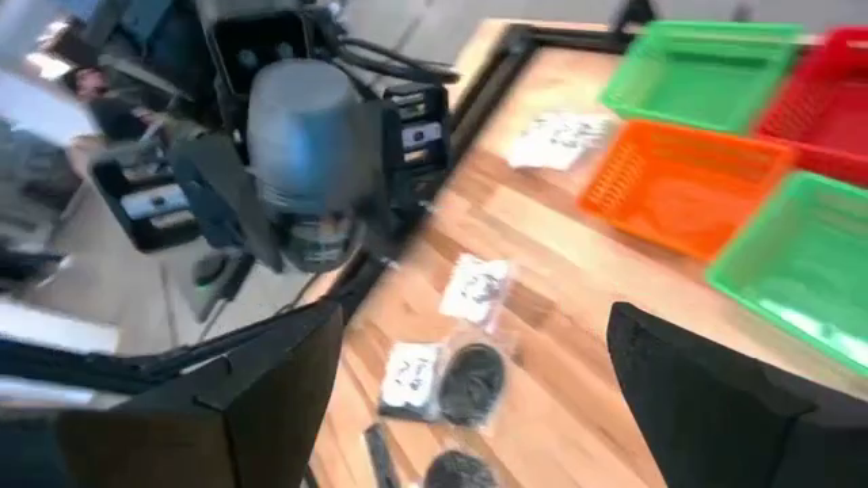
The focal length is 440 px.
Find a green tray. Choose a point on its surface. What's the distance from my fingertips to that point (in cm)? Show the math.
Where the fingertips would meet: pixel (476, 320), depth ≈ 10.9 cm
Green tray: pixel (703, 68), depth ≈ 49.2 cm
Ahead = object depth − fingertip depth = 49.2 − 10.9 = 38.3 cm
Right of the fingertips ≈ 29.3 cm
Down from the fingertips ≈ -21.8 cm
Total distance = √(ahead² + right² + down²) = √(38.3² + 29.3² + (-21.8)²) = 52.9 cm
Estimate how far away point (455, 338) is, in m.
0.561
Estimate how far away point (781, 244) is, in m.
0.372
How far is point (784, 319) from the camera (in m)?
0.335
